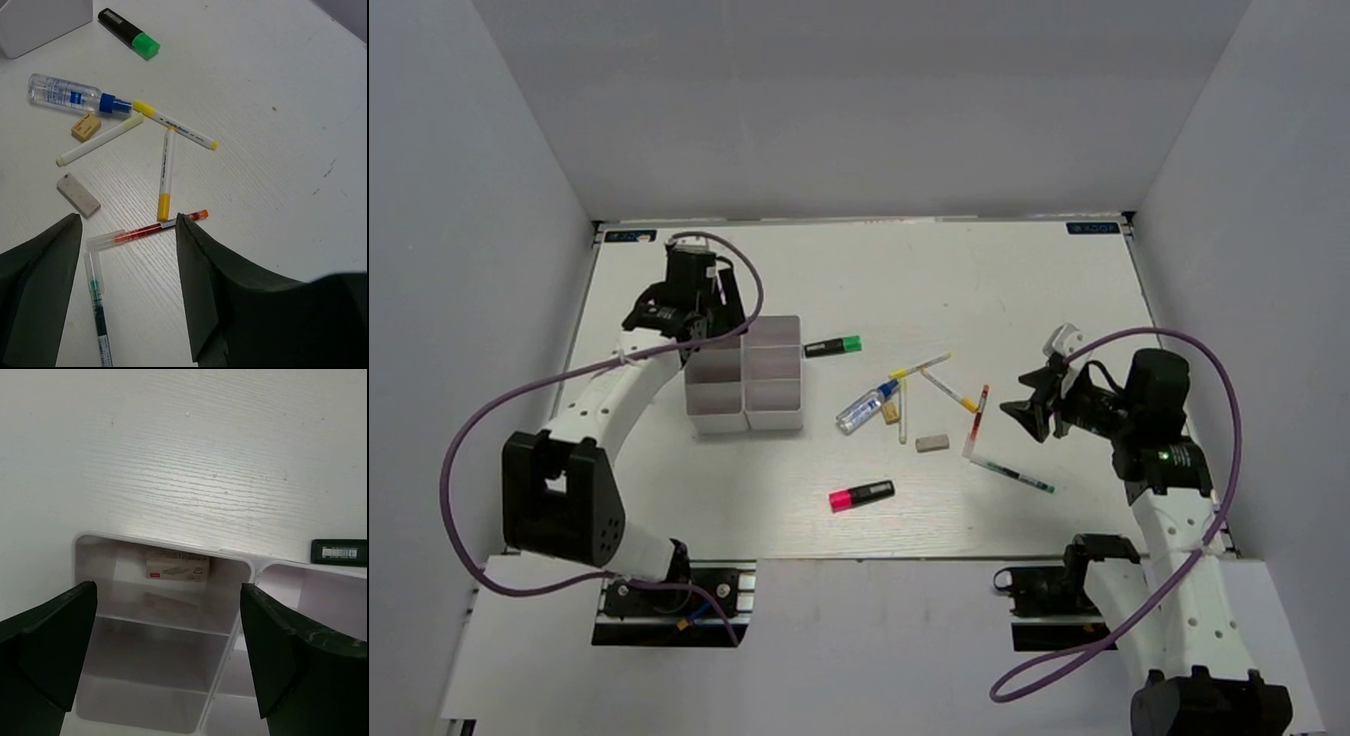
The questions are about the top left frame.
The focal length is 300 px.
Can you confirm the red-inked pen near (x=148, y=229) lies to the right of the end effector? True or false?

true

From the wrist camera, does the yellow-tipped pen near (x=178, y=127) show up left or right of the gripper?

right

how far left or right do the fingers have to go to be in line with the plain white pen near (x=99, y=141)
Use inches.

left 1.8

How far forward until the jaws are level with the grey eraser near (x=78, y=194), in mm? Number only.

126

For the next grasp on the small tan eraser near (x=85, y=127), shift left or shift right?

left

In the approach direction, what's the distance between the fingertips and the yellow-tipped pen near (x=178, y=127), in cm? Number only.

22.2

